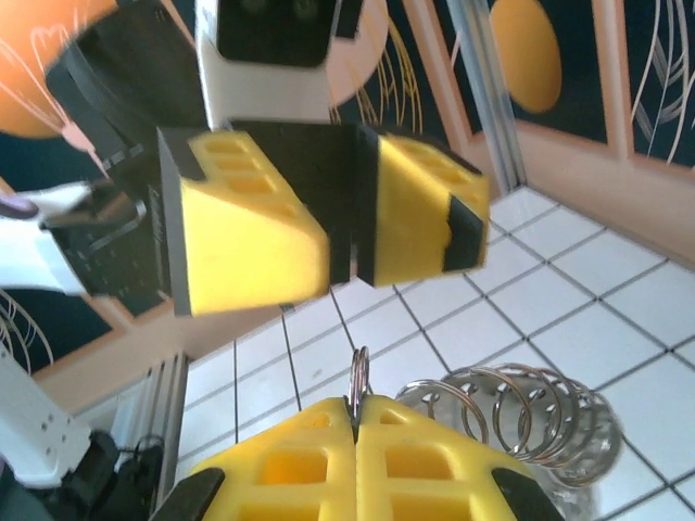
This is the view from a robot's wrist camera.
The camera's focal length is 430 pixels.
does the surface at 61,395 sit further than 0.5 m away from the lens
Yes or no? -> yes
How much greater is the camera distance to the surface at 526,70 than to the surface at 74,105 in metres? Just the number. -> 0.432
Depth check: which is nearer the camera, the surface at 206,40 or the surface at 169,396? -> surface at 206,40
If you measured from the camera, would the surface at 248,65 or the surface at 50,330 be closer? -> surface at 248,65
Tell me the distance between the surface at 248,65 and the surface at 50,330. Measure in metres. Just the number. -> 0.798
If you measured straight from the surface at 74,105 to the surface at 169,396 with a ruler, what would you get in metres? Just the number. -> 0.636
how far apart the surface at 206,40 and the surface at 526,70
Measure in metres. Just the number. -> 0.628
